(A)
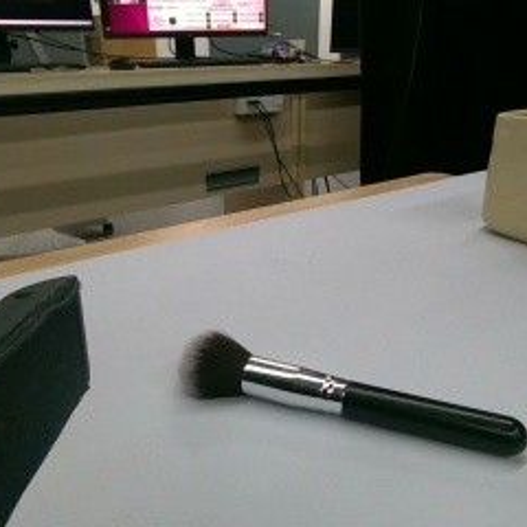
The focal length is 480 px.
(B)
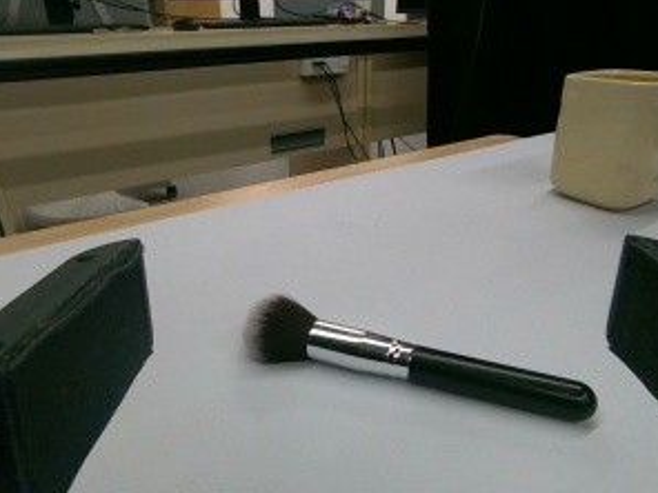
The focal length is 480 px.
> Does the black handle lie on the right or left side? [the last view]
Right
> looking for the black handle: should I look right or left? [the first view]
Right
